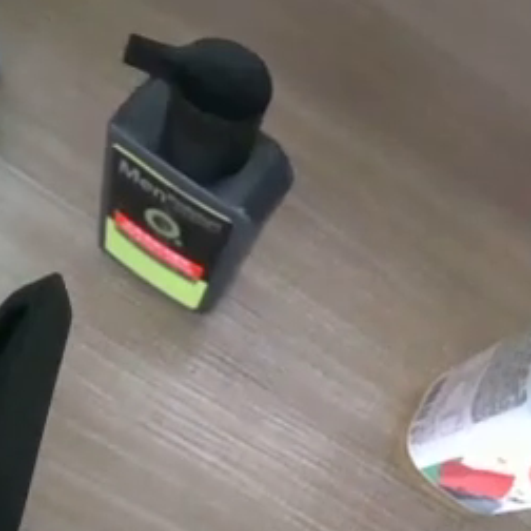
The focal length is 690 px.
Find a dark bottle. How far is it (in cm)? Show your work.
Pixel: (197, 180)
Endpoints: (107, 165), (292, 182)
Span in the image = sqrt((292 - 107)^2 + (182 - 165)^2) = 186 px
True span ≈ 6.7 cm
Distance from the camera = focal length * true span / span in the image = 690 * 6.7 / 186 = 24.9 cm
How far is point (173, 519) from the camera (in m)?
0.292
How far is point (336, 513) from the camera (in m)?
0.310
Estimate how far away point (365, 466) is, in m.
0.321
